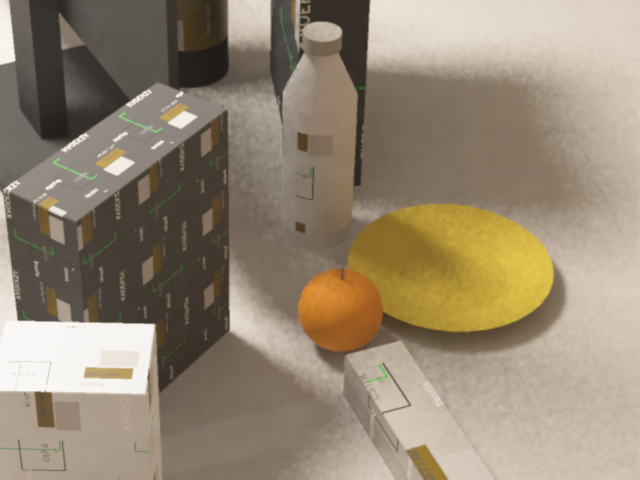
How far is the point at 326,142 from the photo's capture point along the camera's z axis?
1249 millimetres

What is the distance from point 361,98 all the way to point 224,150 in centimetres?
23.6

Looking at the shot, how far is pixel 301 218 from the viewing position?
129.6 cm

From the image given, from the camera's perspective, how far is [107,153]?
3.483 feet

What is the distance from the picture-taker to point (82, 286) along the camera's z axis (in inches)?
40.66

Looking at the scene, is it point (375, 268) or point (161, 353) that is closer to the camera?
point (161, 353)

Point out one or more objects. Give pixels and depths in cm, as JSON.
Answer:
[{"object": "plate", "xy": [453, 267], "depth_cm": 129.2}, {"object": "box", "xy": [131, 227], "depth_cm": 105.7}]

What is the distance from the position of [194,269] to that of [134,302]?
0.225ft

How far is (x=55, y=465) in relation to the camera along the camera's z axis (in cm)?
97.0

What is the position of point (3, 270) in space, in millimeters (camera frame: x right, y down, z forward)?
(-251, 24, 1280)

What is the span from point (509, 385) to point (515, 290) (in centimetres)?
10.2

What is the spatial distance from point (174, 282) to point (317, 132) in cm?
18.8

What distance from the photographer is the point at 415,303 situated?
1.25 m

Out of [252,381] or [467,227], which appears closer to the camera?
[252,381]

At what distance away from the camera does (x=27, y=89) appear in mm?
1406

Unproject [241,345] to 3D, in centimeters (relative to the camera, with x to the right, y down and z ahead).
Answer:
(-5.9, 7.9, 121.6)

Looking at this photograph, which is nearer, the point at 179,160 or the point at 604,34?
the point at 179,160

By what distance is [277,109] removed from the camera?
147.7 cm
